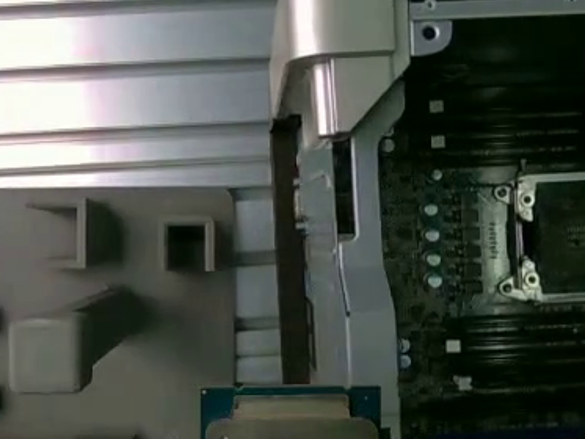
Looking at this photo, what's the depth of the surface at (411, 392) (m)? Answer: 0.366
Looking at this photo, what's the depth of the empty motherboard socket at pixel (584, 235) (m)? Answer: 0.374
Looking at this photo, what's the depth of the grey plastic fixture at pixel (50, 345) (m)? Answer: 0.229
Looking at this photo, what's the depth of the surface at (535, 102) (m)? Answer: 0.374
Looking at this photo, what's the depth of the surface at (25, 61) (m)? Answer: 0.373
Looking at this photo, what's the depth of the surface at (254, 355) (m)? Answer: 0.379
